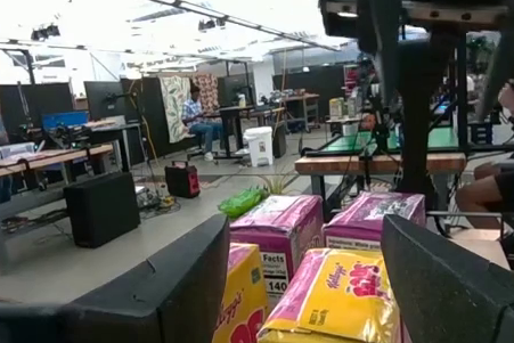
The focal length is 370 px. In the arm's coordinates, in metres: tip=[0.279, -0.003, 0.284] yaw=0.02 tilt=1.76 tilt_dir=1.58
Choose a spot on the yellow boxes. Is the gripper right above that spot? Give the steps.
Yellow boxes: at (332, 301)
Spot straight below the gripper: (319, 339)
Error right in the picture ≈ 0.006 m
Error up in the picture ≈ 0.017 m
Picture right, in the arm's axes = (cos(yaw), sin(yaw)) = (cos(0.02), sin(0.02)) = (1.000, 0.020)
Picture up, in the arm's axes = (-sin(yaw), cos(yaw)) = (-0.020, 1.000)
Move = error right × picture right + error up × picture up = 0.006 × (1.000, 0.020) + 0.017 × (-0.020, 1.000) = (0.006, 0.017) m
New position = tip + move = (0.279, -0.003) + (0.006, 0.017) = (0.285, 0.014) m
Distance to move = √(0.006² + 0.017²) = 0.018 m
Lined up (within 0.02 m)? 0.018 < 0.02, so yes
